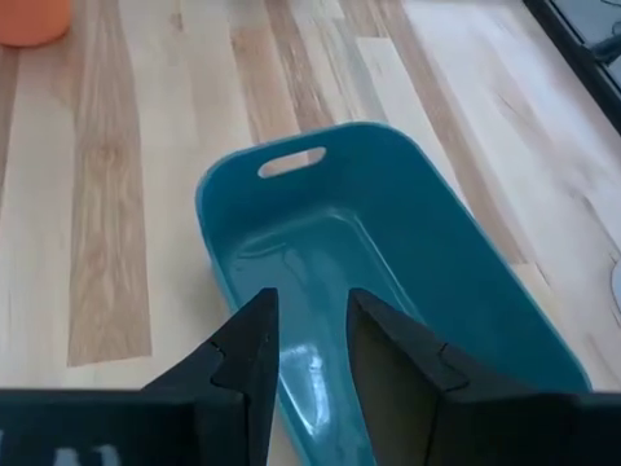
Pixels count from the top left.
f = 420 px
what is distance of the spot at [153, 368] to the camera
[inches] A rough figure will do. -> 9 inches
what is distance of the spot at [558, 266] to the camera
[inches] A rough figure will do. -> 14 inches
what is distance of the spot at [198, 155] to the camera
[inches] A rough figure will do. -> 13 inches
